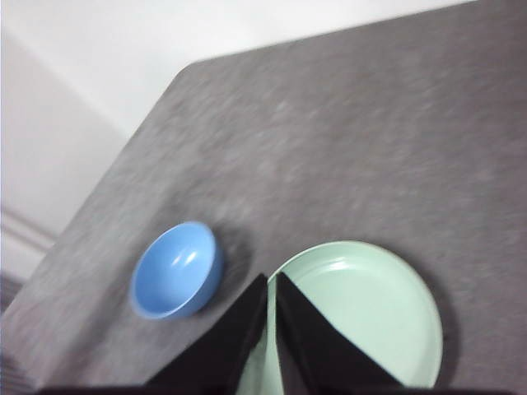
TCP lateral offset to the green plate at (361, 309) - Right: 9.6 cm.
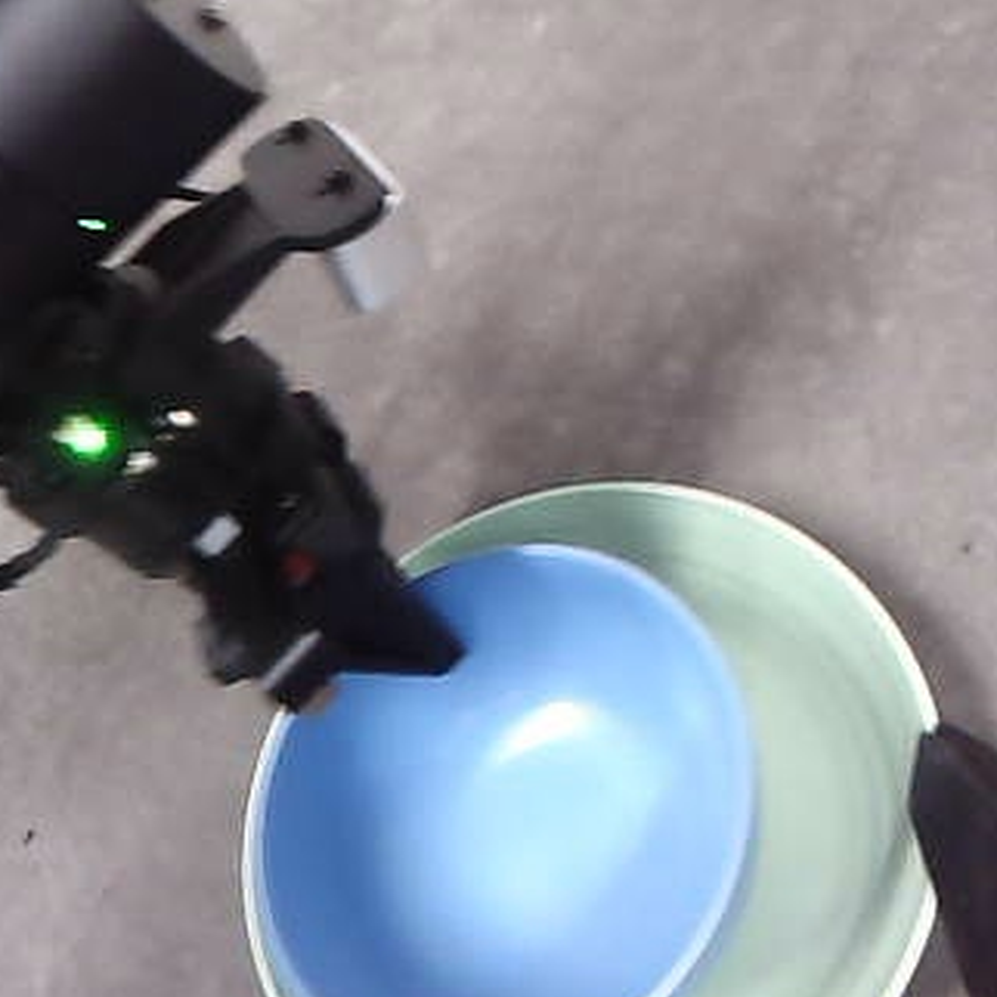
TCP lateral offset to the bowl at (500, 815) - Right: 2.8 cm.
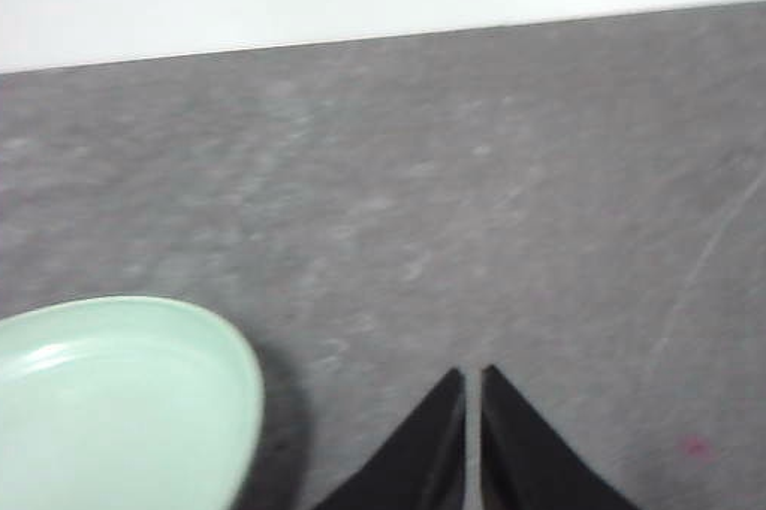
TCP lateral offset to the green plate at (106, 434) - Left: 15.5 cm.
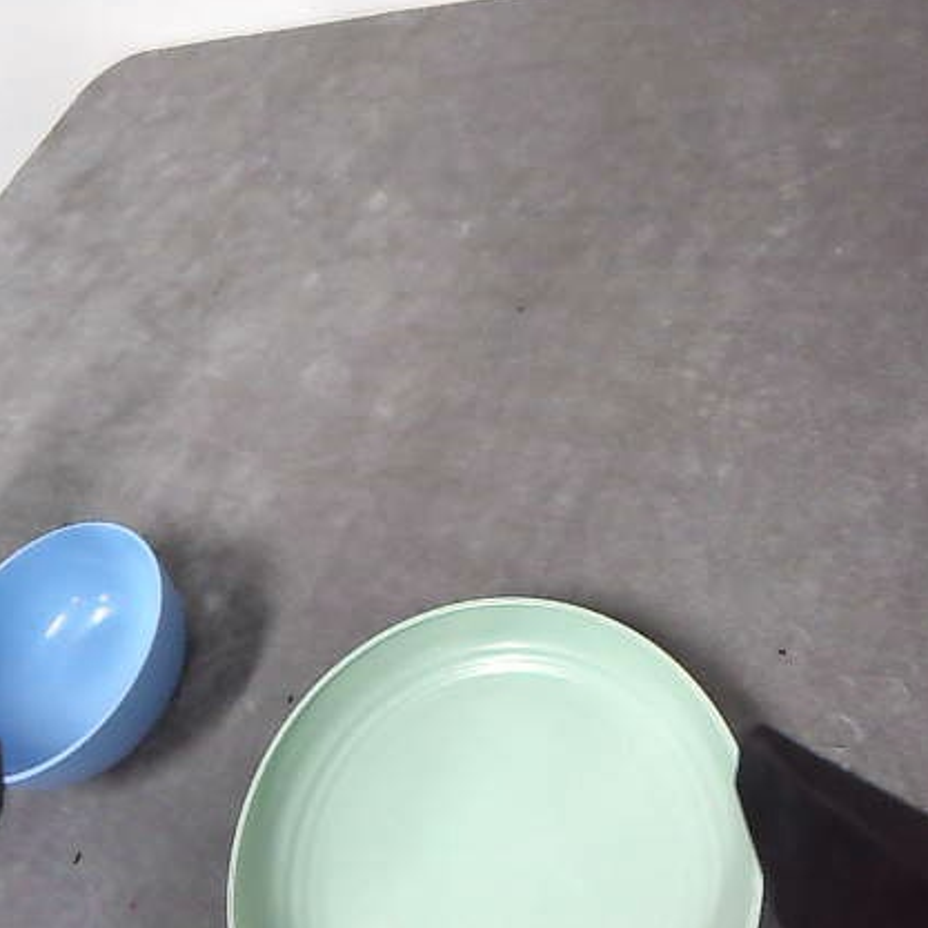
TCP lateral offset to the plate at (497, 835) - Right: 4.9 cm.
